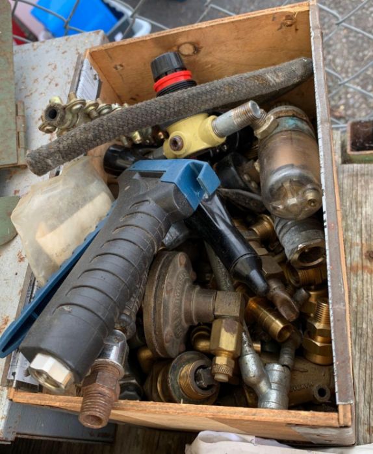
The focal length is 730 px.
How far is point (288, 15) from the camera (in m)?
0.608
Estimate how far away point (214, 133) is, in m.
0.582
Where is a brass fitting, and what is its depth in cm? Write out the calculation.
Pixel: (84, 115)
Edges: (44, 109), (152, 130)
Size in the image = √((152 - 44)² + (130 - 109)²) = 110 px
Real size ≈ 8.8 cm
Depth = focal length · real size / size in the image = 730 · 8.8 / 110 = 58.4 cm
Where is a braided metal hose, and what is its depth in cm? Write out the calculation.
Pixel: (170, 109)
Edges: (26, 158), (310, 65)
Size in the image = √((310 - 26)² + (158 - 65)²) = 299 px
Real size ≈ 23.4 cm
Depth = focal length · real size / size in the image = 730 · 23.4 / 299 = 57.1 cm
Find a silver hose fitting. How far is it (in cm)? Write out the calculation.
Pixel: (270, 373)
Edges: (244, 323), (273, 408)
Size in the image = √((273 - 244)² + (408 - 323)²) = 90 px
Real size ≈ 6.7 cm
Depth = focal length · real size / size in the image = 730 · 6.7 / 90 = 54.3 cm
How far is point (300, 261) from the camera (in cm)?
57.2
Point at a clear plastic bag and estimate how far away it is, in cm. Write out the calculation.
Pixel: (60, 216)
Edges: (29, 262), (93, 167)
Size in the image = √((93 - 29)² + (262 - 167)²) = 115 px
Real size ≈ 9.1 cm
Depth = focal length · real size / size in the image = 730 · 9.1 / 115 = 57.8 cm
